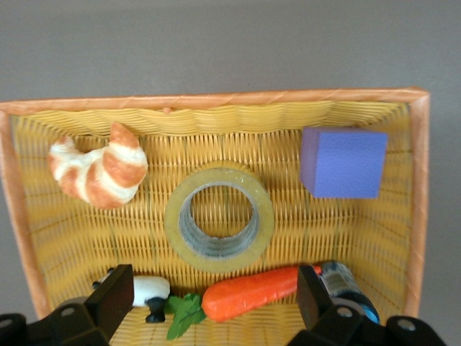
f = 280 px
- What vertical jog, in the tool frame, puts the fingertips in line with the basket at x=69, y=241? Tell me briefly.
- Go 2.7cm down.
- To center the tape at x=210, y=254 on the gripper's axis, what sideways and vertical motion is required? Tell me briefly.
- You'd move 1.3cm to the left and 3.1cm down.
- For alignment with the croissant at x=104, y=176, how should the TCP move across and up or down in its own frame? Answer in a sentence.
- To center the croissant at x=104, y=176 on the tool axis, the gripper moves 11.6cm to the left and 5.2cm up.
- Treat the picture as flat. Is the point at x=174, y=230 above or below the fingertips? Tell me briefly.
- In the picture, the point at x=174, y=230 is above the fingertips.
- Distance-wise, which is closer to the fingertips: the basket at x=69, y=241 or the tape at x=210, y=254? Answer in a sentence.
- If you compare the basket at x=69, y=241 and the tape at x=210, y=254, the one nearest the gripper jaws is the tape.
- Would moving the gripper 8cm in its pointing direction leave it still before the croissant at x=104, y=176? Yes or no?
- yes
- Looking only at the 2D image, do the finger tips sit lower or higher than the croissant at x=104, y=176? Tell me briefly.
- In the 2D image, the finger tips appear lower than the croissant at x=104, y=176.
